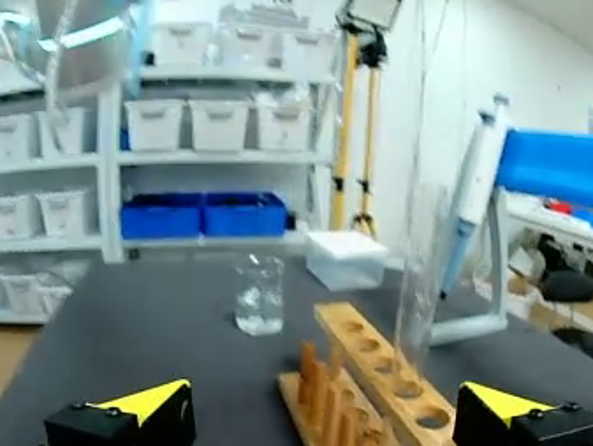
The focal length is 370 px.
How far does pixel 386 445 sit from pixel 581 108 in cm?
442.5

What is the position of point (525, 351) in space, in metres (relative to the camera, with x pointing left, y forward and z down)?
(-0.292, 0.389, 0.161)

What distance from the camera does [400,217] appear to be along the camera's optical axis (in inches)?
106.89

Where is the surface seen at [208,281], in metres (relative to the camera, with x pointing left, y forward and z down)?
(0.152, 0.620, 0.097)

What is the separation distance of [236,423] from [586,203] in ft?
1.18

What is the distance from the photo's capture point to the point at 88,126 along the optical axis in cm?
169.1

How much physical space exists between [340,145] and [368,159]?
1.218 feet

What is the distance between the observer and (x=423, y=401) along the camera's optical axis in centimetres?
19.4

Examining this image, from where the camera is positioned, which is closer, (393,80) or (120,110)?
(120,110)

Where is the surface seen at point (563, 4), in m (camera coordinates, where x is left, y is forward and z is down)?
(-2.327, 2.269, -2.074)

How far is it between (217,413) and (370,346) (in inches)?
5.97

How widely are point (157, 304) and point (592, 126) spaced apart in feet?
15.19

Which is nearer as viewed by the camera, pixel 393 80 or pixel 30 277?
pixel 30 277

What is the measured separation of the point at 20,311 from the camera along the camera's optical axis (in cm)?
164.4

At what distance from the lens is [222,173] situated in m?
2.35

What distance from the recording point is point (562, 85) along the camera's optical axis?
9.664ft

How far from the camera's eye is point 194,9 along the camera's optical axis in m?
2.07

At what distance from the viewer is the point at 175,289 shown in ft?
1.90

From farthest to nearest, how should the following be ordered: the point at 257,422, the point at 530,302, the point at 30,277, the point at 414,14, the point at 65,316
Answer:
the point at 414,14 > the point at 530,302 > the point at 30,277 > the point at 65,316 > the point at 257,422

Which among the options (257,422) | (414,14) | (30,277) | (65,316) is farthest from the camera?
(414,14)

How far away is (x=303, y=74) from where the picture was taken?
1.82 metres

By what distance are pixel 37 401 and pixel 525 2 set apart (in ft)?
12.98

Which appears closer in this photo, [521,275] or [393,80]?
[521,275]
